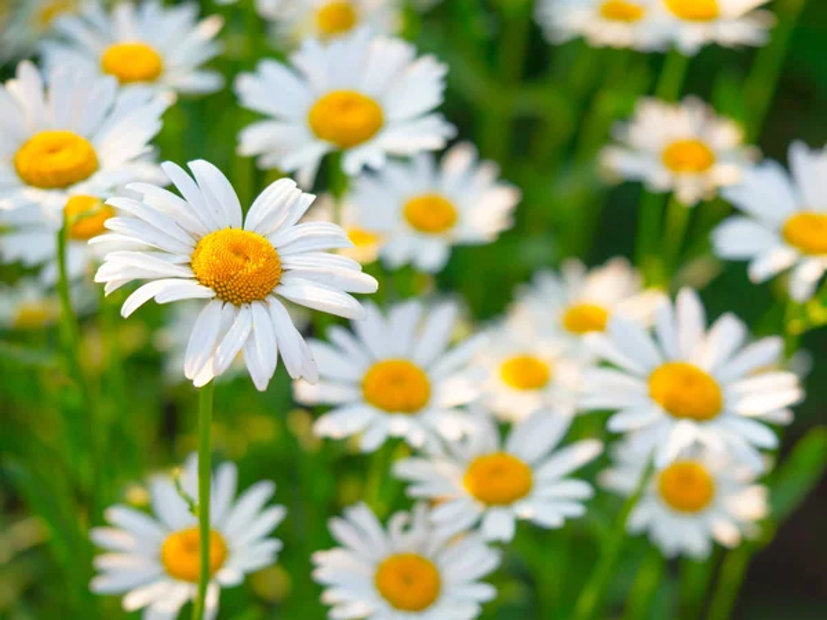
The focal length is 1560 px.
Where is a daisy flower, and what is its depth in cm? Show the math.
Location: (232, 269)
Opposite edges: (108, 203), (361, 316)
Size in pixels = √((361 - 108)² + (316 - 203)²) = 277 px
Physical size ≈ 5.9 cm
Distance from the camera = focal length · physical size / size in pixels = 1560 · 5.9 / 277 = 33.2 cm
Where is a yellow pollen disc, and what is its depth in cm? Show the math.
Location: (237, 265)
Opposite edges: (193, 252), (280, 279)
Size in pixels = √((280 - 193)² + (279 - 252)²) = 91 px
Physical size ≈ 1.9 cm
Distance from the camera = focal length · physical size / size in pixels = 1560 · 1.9 / 91 = 32.6 cm
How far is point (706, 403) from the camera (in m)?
0.40
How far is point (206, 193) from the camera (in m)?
0.34
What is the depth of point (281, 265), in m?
0.34
